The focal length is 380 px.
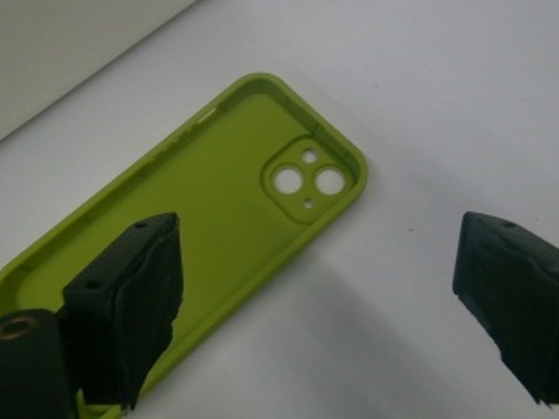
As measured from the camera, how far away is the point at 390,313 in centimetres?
15.3

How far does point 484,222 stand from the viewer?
87 mm

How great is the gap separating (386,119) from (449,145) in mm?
31

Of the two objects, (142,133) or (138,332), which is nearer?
(138,332)

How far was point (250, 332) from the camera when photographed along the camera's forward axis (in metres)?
0.15

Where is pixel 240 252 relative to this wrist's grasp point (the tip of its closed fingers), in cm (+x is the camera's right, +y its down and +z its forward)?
(-2.7, 1.2, 5.1)

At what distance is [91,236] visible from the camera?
0.17 metres

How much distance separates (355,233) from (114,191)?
4.31 inches

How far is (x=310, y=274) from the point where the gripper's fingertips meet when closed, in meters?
0.05

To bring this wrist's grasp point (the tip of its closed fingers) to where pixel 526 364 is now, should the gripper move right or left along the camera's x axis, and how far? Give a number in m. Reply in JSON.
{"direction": "right", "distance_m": 0.038}

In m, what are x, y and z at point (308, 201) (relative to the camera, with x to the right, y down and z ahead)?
(0.013, -0.003, 0.169)

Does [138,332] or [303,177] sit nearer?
[138,332]

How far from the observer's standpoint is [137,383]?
0.231 feet

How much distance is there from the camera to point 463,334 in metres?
0.15

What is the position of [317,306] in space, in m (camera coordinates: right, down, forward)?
(0.015, 0.040, 0.156)

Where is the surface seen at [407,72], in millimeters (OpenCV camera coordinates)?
(64, -68, 187)

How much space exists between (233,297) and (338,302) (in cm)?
4.3

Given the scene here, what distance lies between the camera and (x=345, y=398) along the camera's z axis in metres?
0.14

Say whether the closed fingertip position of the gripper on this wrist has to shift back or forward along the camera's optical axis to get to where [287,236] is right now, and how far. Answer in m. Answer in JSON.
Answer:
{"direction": "forward", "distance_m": 0.051}

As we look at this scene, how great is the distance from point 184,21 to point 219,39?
2.3 cm

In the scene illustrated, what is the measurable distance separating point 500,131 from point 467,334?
0.306 feet

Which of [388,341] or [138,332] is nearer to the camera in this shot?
[138,332]

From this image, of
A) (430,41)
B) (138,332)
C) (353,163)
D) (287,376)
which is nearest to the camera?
(138,332)

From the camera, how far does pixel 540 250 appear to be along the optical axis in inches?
2.92

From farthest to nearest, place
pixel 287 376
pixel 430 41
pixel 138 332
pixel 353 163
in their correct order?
1. pixel 430 41
2. pixel 353 163
3. pixel 287 376
4. pixel 138 332

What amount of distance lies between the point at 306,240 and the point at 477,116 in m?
0.10

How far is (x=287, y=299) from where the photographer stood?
158mm
